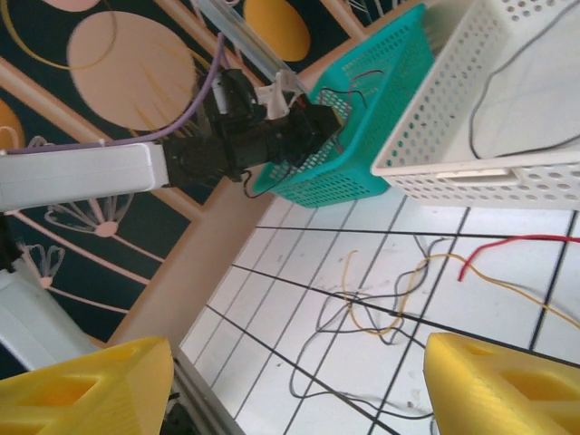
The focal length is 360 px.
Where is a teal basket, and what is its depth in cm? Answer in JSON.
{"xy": [335, 176], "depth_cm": 49.6}
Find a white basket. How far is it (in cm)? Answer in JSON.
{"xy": [528, 111], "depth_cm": 40.1}
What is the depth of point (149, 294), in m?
0.770
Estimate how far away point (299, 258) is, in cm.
58.7
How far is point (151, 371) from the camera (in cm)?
8.2
